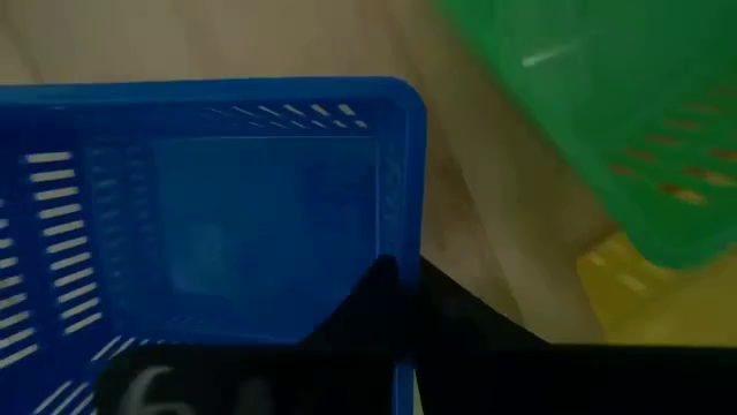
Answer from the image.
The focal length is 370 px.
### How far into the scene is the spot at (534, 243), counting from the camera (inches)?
Depth: 5.6 inches.

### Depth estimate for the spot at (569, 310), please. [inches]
That's 5.8 inches.

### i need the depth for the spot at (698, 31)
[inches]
Roughly 4.8 inches.

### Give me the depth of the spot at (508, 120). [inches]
5.3 inches.

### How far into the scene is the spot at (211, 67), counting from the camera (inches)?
Approximately 5.5 inches.

